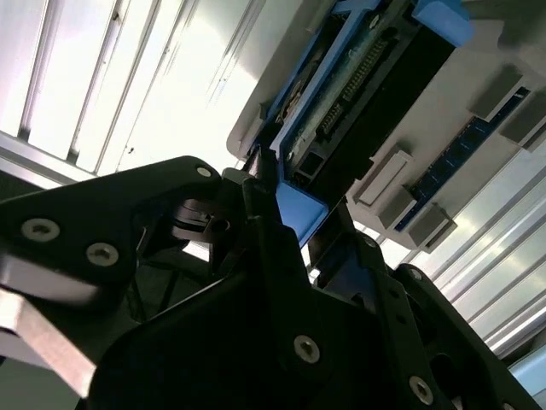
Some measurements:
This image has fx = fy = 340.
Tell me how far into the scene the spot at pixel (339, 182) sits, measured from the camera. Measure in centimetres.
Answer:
12.0
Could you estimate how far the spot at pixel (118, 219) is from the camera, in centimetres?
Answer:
7.5
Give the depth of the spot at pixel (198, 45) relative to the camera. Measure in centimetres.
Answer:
24.4
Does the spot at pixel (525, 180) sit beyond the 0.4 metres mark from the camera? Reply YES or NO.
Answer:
NO
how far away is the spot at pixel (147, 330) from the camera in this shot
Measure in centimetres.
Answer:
6.2
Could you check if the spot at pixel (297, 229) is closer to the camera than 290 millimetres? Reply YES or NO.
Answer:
YES
